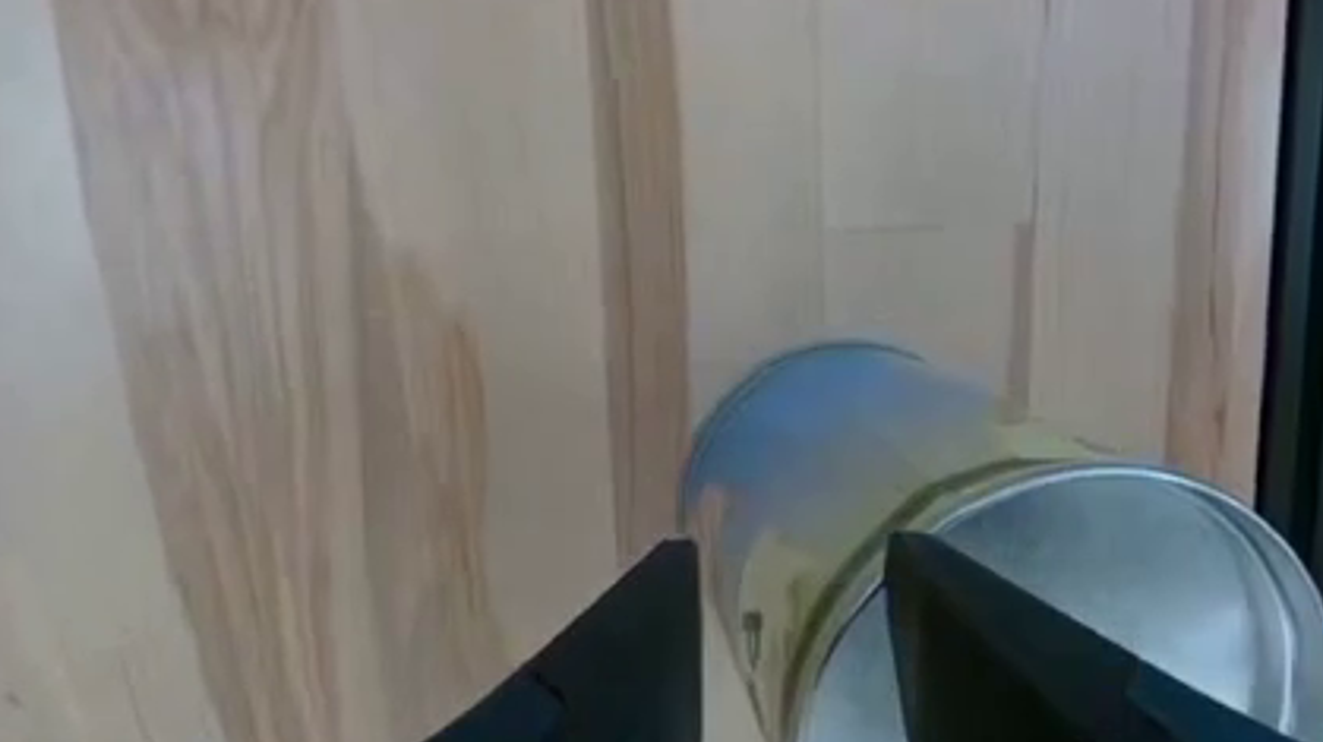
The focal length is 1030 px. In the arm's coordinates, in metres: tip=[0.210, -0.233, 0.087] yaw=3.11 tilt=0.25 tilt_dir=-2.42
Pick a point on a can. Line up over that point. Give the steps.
Can: pixel (857, 446)
Going straight down, the gripper lands at: (668, 420)
Error right in the image ≈ 0.018 m
Error up in the image ≈ 0.008 m (as if seen from straight overhead; perspective puts the point's pixel below the landing spot)
Image right, in the arm's axes = (cos(yaw), sin(yaw)) = (cos(3.11), sin(3.11)) = (-1.000, 0.032)
Image up, in the arm's axes = (-sin(yaw), cos(yaw)) = (-0.032, -1.000)
Move = error right × image right + error up × image up = 0.018 × (-1.000, 0.032) + 0.008 × (-0.032, -1.000) = (-0.018, -0.007) m
Target = tip + move = (0.210, -0.233) + (-0.018, -0.007) = (0.192, -0.240) m
Length of the move = √((-0.018)² + (-0.007)²) = 0.019 m
Already lined up (within 0.02 m)? 0.019 < 0.02, so yes
